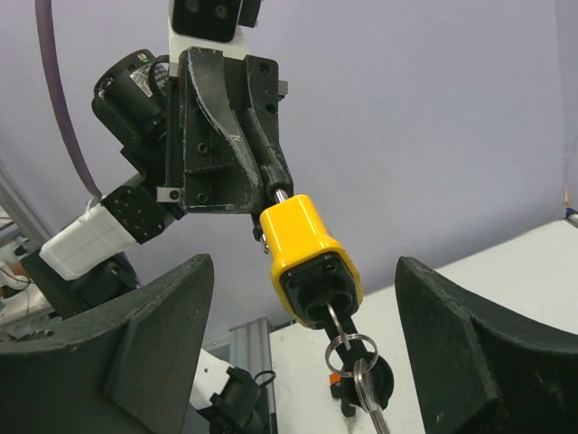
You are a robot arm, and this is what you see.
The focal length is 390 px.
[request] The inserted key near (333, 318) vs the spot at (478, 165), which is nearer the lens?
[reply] The inserted key near (333, 318).
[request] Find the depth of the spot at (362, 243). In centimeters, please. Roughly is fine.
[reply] 86 centimetres.
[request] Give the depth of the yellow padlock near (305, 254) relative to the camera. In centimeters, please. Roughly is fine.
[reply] 14 centimetres.
